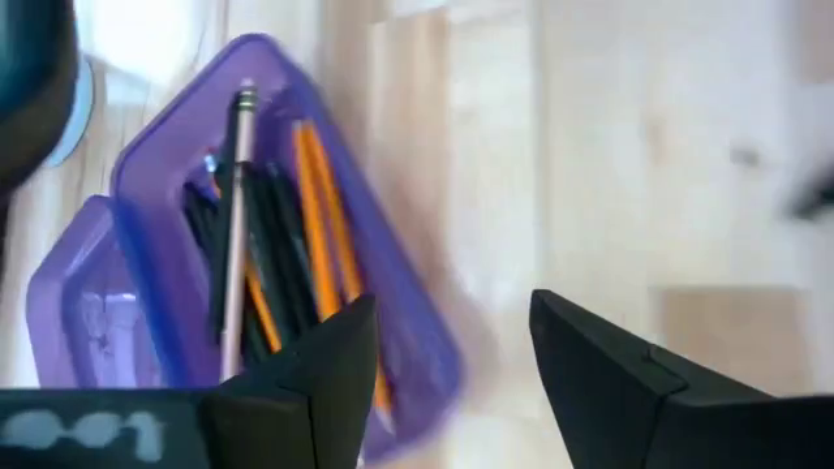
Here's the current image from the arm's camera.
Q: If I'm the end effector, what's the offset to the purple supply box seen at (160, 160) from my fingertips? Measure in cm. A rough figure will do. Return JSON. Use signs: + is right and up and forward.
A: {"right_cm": -17, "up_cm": 1, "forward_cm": 16}
